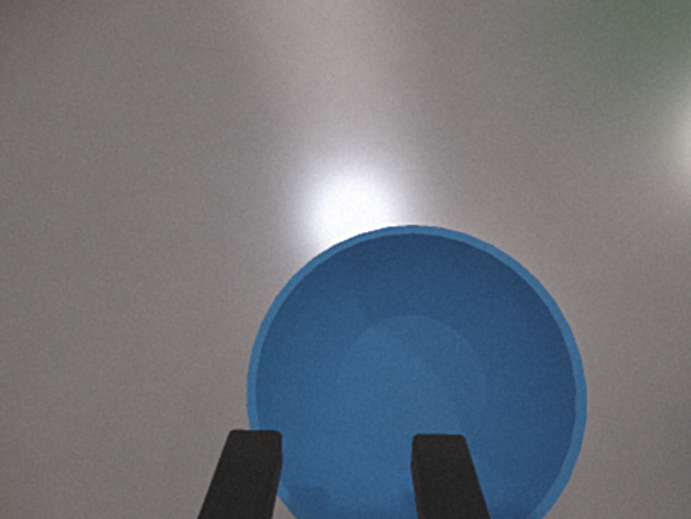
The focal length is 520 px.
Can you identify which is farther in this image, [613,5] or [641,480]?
[613,5]

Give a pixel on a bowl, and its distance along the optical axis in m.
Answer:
[409, 370], 0.184 m

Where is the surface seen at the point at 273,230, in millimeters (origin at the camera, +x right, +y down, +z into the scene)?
(-29, -12, 211)

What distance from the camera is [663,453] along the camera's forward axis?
0.170 m

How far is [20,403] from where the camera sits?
0.202 meters

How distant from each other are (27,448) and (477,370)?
0.169 metres

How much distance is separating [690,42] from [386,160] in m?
0.135

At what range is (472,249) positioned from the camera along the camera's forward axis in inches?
6.58

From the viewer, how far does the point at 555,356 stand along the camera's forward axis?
0.159 metres

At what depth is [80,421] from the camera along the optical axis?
0.647 feet

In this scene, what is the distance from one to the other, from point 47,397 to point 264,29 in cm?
18.2

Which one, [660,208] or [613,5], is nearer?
[660,208]

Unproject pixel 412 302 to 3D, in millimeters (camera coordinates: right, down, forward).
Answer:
(25, 16, 189)

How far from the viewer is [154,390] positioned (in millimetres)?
197

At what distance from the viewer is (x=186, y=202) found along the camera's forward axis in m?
0.220

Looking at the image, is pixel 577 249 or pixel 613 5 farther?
pixel 613 5

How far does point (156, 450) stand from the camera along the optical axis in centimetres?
19.1

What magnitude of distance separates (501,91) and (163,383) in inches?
7.08
